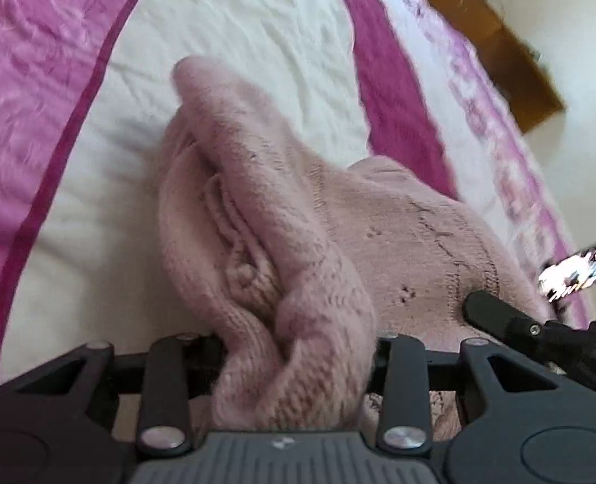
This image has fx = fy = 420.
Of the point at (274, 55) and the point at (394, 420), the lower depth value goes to the point at (394, 420).
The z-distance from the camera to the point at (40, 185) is 6.5 inches.
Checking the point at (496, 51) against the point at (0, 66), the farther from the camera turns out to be the point at (496, 51).
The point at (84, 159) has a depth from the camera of 7.4 inches.
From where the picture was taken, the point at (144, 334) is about 6.7 inches away.
